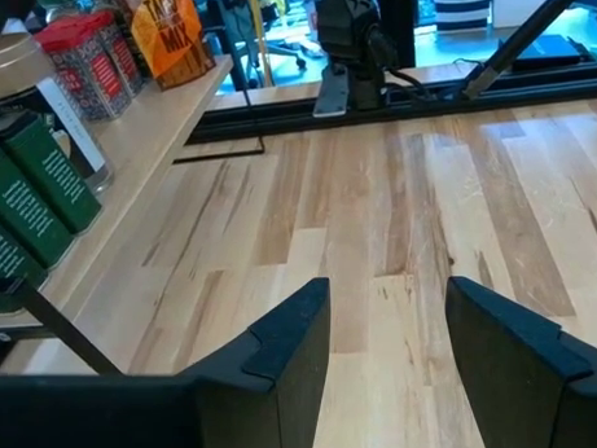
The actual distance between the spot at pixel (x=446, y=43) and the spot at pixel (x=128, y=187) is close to 126.3 in.
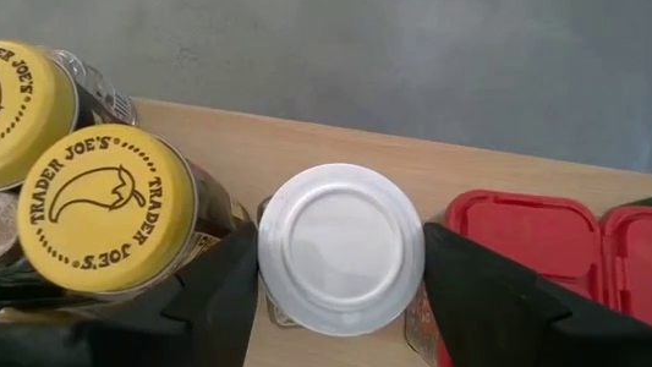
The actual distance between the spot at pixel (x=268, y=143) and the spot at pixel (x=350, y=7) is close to 45.6 in.
